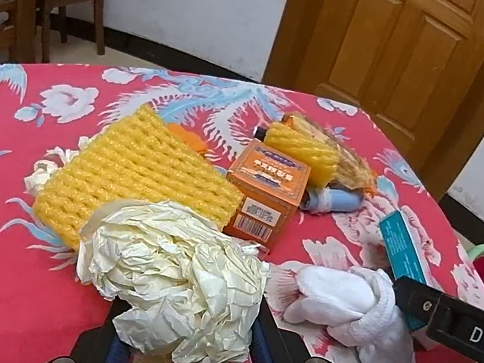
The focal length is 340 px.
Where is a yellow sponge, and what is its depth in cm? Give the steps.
Pixel: (323, 158)
Edge pixels: (264, 137), (335, 172)
Apparent size = √((335 - 264)² + (172 - 137)²) = 79 px
Actual size ≈ 5.2 cm
Distance = focal length · actual size / apparent size = 340 · 5.2 / 79 = 22.4 cm
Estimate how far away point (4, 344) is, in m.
0.139
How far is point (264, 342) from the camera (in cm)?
8.7
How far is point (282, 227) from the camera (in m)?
0.192
